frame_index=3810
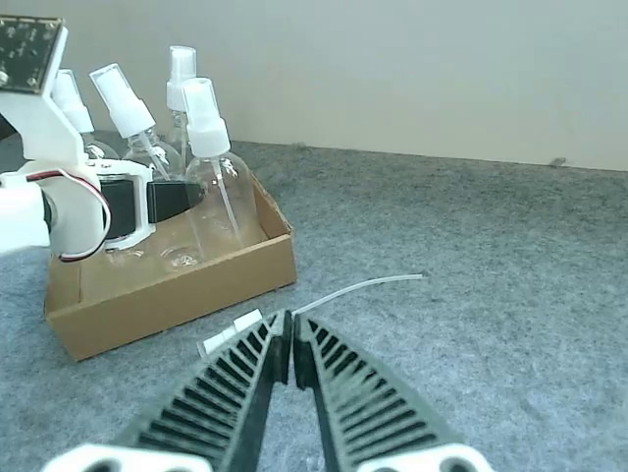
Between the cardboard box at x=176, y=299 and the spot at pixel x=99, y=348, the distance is 5.6 centimetres.
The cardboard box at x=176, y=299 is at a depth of 28.2 centimetres.
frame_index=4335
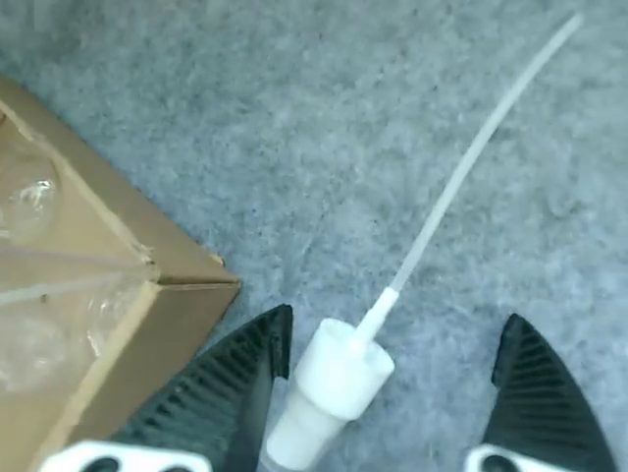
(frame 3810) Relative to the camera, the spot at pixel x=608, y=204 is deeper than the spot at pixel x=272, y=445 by 13.3 centimetres.
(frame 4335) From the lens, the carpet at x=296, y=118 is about 14.8 centimetres away.
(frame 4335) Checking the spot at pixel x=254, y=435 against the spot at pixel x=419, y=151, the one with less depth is the spot at pixel x=254, y=435.
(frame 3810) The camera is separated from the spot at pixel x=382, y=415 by 8.9 centimetres.
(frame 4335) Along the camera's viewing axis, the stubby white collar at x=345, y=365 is 10.7 centimetres out.
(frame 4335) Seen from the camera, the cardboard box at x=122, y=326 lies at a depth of 11.1 centimetres.
